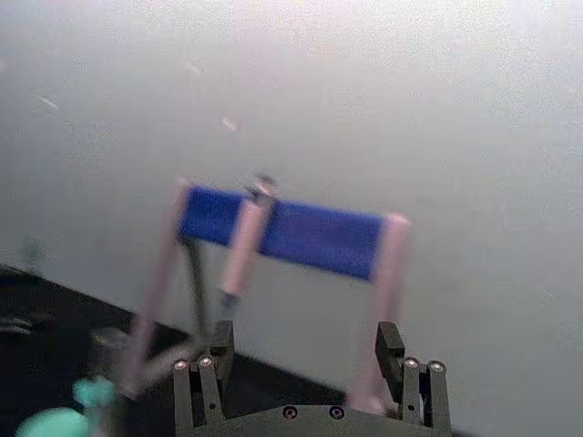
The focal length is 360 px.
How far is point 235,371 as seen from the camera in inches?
20.67

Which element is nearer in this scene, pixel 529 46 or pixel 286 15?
pixel 529 46

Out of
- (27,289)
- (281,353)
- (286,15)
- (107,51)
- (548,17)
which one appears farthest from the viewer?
(27,289)

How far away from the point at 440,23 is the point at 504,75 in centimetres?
9.8

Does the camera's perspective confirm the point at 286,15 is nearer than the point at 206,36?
Yes

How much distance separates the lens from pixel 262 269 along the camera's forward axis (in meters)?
0.554

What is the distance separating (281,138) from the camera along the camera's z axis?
52.4 cm

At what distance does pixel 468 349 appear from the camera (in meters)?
0.447

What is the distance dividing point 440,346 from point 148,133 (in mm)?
563

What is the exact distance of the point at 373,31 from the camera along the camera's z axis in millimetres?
461

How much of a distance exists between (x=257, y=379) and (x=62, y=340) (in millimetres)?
306

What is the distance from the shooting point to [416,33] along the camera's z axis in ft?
1.445

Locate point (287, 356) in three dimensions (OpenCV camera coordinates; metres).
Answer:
(-0.003, 0.212, 0.550)

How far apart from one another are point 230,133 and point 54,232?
472 mm

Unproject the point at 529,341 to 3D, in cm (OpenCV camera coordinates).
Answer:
(28.4, 14.6, 42.0)

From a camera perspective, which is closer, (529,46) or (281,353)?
(529,46)

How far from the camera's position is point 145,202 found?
63.8 cm

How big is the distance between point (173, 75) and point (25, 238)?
0.519 meters

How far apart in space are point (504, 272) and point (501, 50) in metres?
0.258

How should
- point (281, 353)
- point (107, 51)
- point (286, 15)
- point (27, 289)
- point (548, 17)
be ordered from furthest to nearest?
1. point (27, 289)
2. point (107, 51)
3. point (281, 353)
4. point (286, 15)
5. point (548, 17)

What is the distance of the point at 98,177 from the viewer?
2.223ft

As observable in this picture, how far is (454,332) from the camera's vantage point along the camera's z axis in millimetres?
452

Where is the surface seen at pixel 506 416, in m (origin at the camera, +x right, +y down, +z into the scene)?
(0.267, 0.243, 0.436)
